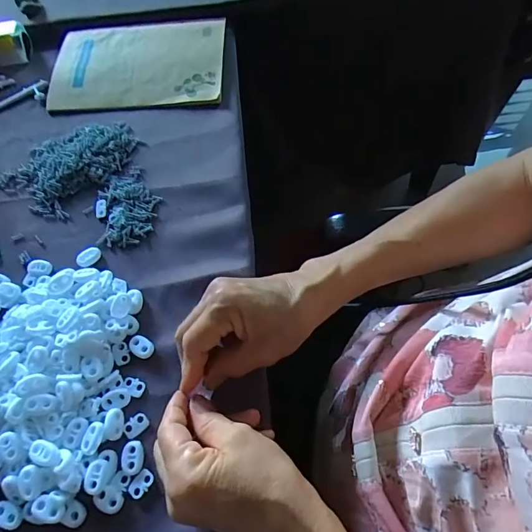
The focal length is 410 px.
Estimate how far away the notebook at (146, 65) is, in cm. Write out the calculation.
Opposite edges: (51, 71), (223, 59)
Physical size ≈ 20.7 cm
Size in pixels = sqrt((223 - 51)^2 + (71 - 59)^2) = 172 px
Distance = focal length * physical size / size in pixels = 410 * 20.7 / 172 = 49.3 cm
